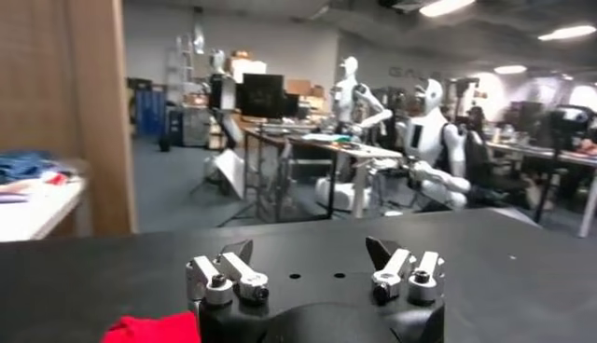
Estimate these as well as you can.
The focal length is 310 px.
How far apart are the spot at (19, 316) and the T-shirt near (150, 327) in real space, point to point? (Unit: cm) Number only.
16.5
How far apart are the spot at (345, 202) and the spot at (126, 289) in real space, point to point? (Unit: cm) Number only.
258.8
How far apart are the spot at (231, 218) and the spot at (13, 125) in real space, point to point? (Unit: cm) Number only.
174.2
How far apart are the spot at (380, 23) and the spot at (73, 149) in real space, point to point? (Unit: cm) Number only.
633.2
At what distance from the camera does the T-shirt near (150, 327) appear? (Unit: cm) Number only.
33.7
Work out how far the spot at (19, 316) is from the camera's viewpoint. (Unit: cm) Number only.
35.8
